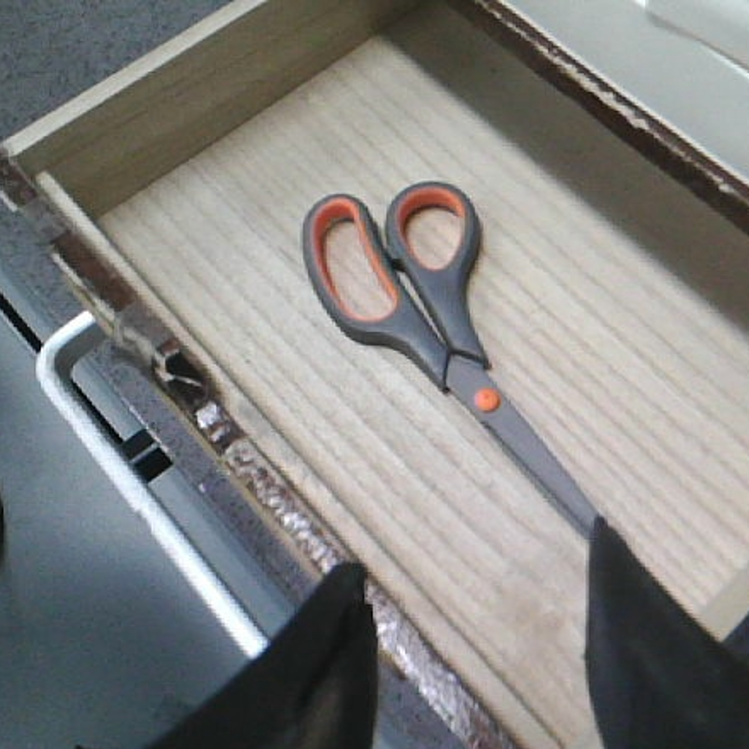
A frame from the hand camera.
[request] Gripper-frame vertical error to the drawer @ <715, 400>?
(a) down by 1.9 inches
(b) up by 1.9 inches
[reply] a
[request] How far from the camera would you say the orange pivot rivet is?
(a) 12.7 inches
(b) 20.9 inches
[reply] a
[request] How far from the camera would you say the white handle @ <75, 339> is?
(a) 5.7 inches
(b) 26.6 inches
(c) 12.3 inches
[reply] c
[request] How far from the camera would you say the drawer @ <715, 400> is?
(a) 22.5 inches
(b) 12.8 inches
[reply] b
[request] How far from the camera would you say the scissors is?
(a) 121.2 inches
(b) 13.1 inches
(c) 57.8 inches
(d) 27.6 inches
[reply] b
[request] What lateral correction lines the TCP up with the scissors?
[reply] Left by 0.7 inches
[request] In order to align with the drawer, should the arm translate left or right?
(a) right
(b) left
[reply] a
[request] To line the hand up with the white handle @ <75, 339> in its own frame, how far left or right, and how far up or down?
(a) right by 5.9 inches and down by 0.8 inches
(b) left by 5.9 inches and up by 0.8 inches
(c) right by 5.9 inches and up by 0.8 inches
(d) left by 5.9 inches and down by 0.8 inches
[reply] d
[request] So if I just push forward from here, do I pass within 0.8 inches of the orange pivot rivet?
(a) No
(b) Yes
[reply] a
